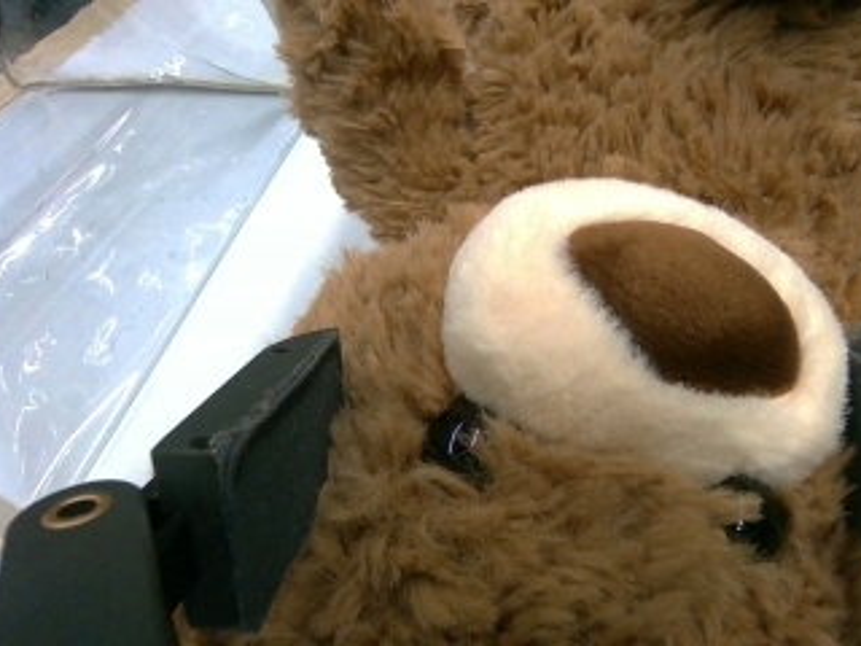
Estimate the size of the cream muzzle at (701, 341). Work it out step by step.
Real span ≈ 6.2 cm
Opposite edges: (450, 270), (846, 382)
Span in pixels = √((846 − 450)² + (382 − 270)²) = 412 px
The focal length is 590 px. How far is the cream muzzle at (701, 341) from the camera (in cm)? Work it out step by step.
Distance = focal length × real span / span in pixels = 590 × 6.2 / 412 = 8.9 cm
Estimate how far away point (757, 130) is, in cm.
13.8
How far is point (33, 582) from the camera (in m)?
0.051
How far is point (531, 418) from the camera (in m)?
0.083
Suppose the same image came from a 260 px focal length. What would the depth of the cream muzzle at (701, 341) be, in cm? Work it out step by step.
Distance = focal length × real span / span in pixels = 260 × 6.2 / 412 = 3.9 cm
